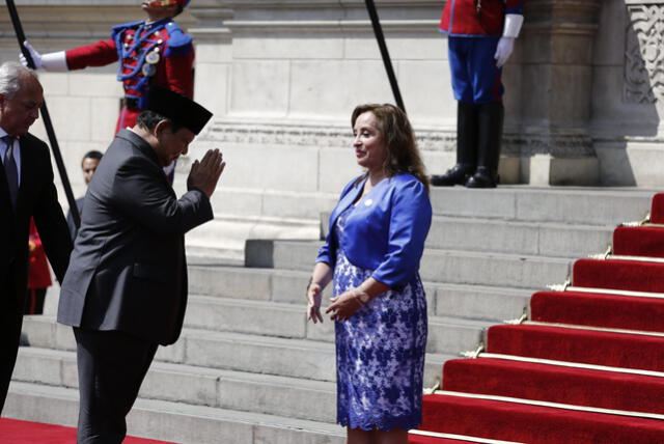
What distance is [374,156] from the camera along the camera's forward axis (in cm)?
1053

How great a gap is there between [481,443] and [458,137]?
15.8 ft

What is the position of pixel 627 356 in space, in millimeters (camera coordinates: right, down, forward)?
(1468, 668, 12935)

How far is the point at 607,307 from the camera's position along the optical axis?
13.6 m

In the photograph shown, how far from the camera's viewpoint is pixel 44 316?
16303 millimetres

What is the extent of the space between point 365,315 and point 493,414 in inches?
88.7

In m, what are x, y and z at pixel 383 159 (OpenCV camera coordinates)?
(0.21, -0.25, 10.54)

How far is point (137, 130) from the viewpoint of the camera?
10.1 meters

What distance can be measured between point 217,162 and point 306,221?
8633mm

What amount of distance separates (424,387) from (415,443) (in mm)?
893

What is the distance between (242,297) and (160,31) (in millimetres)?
1703

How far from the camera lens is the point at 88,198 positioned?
1005cm

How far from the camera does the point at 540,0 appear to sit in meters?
17.9

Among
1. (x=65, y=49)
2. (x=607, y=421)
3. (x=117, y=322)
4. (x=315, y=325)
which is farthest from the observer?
(x=65, y=49)

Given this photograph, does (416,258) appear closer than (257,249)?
Yes

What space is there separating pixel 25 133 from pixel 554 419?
314 cm

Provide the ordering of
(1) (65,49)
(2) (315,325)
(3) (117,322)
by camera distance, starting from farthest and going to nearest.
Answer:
(1) (65,49)
(2) (315,325)
(3) (117,322)

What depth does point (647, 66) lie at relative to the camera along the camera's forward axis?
698 inches

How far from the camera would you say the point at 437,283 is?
15.0 metres

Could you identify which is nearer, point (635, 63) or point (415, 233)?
point (415, 233)

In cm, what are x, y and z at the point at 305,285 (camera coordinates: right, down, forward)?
(-16, 38, 1537)

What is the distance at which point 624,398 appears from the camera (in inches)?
489

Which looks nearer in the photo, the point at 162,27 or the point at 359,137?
the point at 359,137
